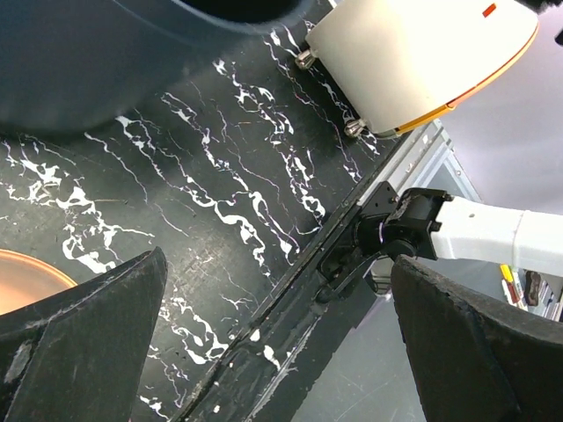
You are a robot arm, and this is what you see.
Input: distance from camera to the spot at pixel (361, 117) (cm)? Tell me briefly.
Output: The camera is 56.0 cm from the spot at pixel (361, 117).
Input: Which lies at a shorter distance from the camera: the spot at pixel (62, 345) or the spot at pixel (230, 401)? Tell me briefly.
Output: That's the spot at pixel (62, 345).
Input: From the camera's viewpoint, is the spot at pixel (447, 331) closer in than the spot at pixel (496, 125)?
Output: Yes.
